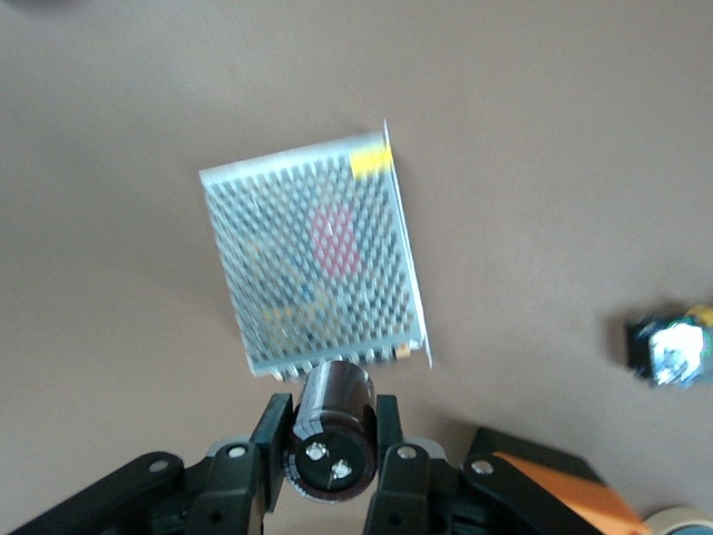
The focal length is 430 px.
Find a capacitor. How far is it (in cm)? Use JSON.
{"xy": [330, 451], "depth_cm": 12.9}
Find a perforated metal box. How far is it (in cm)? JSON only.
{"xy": [308, 220], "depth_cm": 21.6}
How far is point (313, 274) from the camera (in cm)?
22.0
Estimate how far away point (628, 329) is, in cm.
26.2
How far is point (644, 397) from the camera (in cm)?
26.9
